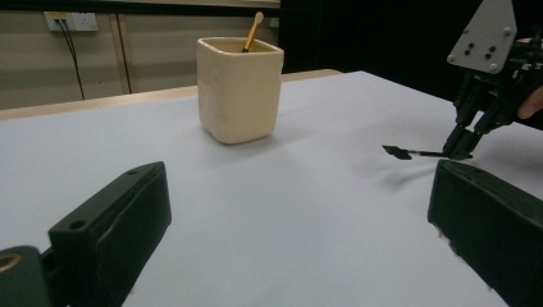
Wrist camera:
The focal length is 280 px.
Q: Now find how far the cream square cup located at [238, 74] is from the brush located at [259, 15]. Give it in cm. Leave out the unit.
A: 11.2
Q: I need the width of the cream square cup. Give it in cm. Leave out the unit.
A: 9.8
